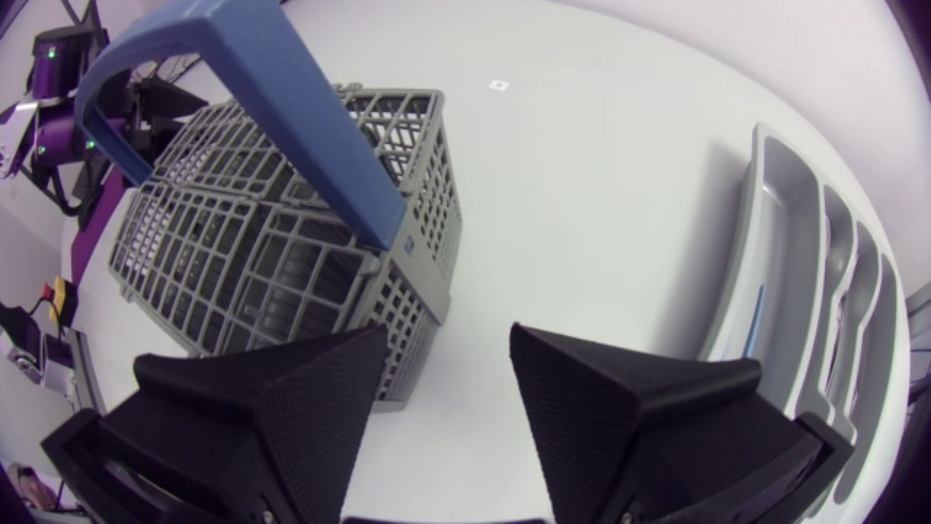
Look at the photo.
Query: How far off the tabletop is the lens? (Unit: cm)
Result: approximately 21.3 cm
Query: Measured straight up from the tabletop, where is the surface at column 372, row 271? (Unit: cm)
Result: approximately 10.9 cm
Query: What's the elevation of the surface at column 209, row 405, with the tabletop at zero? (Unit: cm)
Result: approximately 17.3 cm
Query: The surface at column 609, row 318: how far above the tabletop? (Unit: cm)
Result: approximately 0.0 cm
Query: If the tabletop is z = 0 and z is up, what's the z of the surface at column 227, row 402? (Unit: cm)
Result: approximately 17.3 cm
